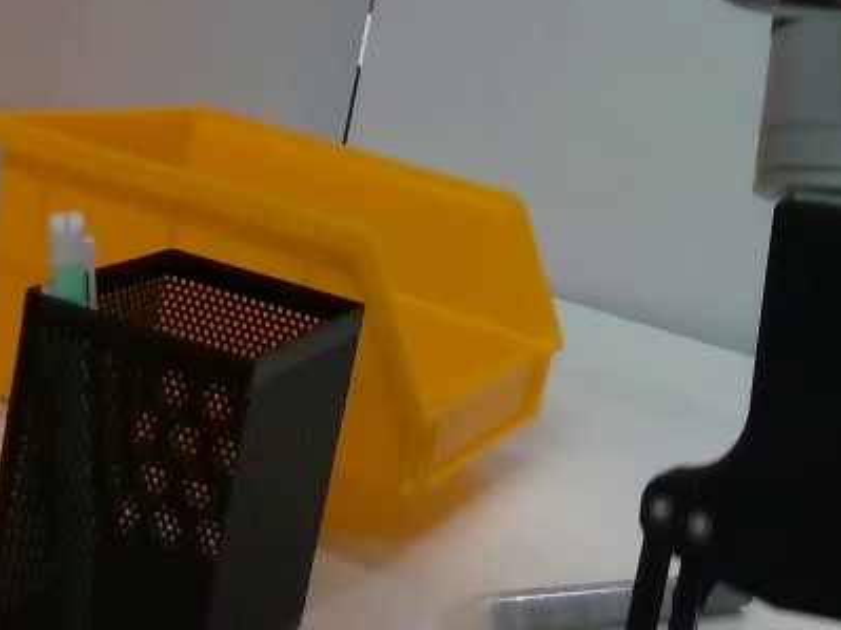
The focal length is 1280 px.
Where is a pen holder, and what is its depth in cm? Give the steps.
Pixel: (175, 414)
Edges: (7, 428), (328, 478)
Apparent size = √((328 - 7)² + (478 - 428)²) = 325 px
Real size ≈ 9.5 cm
Distance = focal length · real size / apparent size = 1280 · 9.5 / 325 = 37.4 cm
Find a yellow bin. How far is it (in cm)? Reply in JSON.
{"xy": [435, 249], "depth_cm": 59.5}
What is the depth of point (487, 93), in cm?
92.0
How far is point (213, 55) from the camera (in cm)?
77.3
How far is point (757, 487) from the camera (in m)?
0.308
